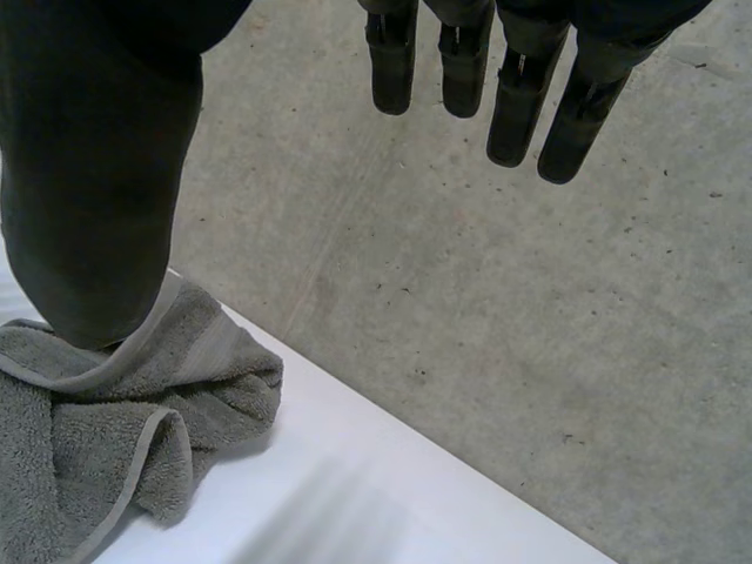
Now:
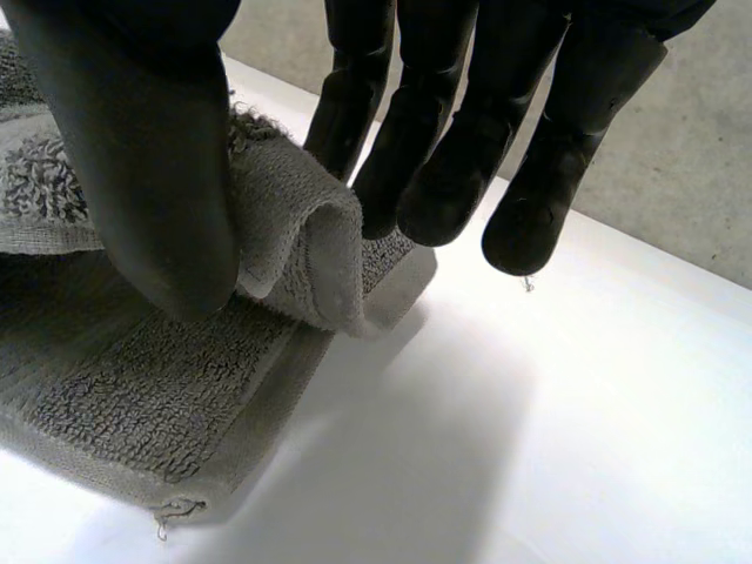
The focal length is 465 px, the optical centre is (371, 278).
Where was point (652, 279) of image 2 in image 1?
[460, 528]
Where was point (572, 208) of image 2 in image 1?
[406, 423]
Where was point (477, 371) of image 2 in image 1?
out of view
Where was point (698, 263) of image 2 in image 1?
[510, 489]
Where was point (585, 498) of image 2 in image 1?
out of view
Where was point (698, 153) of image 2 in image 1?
[508, 392]
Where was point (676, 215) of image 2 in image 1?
[492, 443]
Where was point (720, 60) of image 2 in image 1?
[522, 320]
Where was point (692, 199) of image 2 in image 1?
[504, 430]
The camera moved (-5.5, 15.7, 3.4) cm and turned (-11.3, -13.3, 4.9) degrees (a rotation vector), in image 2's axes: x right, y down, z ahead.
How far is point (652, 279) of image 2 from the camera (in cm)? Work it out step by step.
In image 1: (460, 528)
Lens distortion: small
Corrected for the turn = (460, 528) rotated by (11.3, 13.3, -4.9) degrees = (585, 421)
Shift in y = 421 - 279 = 142 px
Pixels from centre = 421 - 278 = 143 px
Depth = (focal length · move down - pixels from centre · move ahead) / shift = (465 · 15.7 - 143 · 3.4) / 142 = (7300.5 - 486.2) / 142 = 6814.3 / 142 = 48.0 cm
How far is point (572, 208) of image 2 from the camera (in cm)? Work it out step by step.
In image 1: (406, 423)
Lens distortion: small
Corrected for the turn = (406, 423) rotated by (11.3, 13.3, -4.9) degrees = (524, 323)
Shift in y = 323 - 208 = 115 px
Pixels from centre = 323 - 278 = 45 px
Depth = (focal length · move down - pixels from centre · move ahead) / shift = (465 · 15.7 - 45 · 3.4) / 115 = (7300.5 - 153) / 115 = 7147.5 / 115 = 62.2 cm
